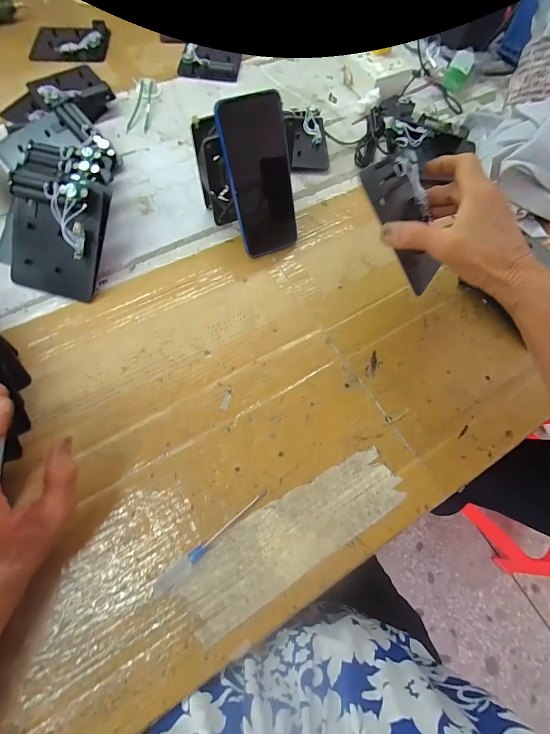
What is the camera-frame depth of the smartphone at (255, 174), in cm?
37.9
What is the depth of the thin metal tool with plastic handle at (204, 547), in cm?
29.9
